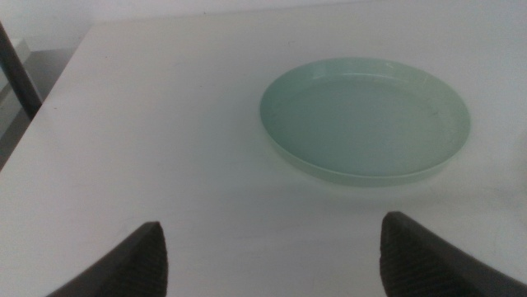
- If this photo were printed on thin paper, held up to a light and viewed from the back, on which side would the dark bar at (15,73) be: right or left?
- Right
- Would a small rightward step of the gripper, as seen by the wrist camera, shrink its side-to-side gap to the dark bar?
- No
